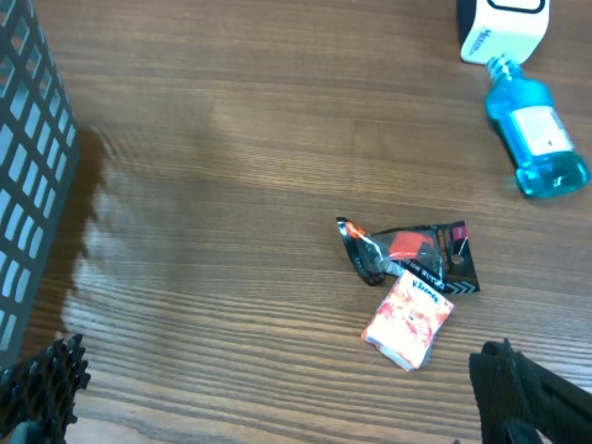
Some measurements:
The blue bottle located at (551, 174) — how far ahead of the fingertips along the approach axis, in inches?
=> 13.0
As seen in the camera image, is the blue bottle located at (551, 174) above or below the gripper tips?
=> Above
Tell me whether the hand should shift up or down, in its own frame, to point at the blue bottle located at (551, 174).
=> down
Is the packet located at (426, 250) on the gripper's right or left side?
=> right
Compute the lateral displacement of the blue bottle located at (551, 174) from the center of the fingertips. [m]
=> right 0.290
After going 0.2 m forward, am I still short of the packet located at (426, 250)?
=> Yes
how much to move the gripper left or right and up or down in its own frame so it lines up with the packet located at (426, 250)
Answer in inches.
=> right 5.6, down 4.7
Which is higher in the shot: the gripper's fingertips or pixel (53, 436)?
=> The gripper's fingertips
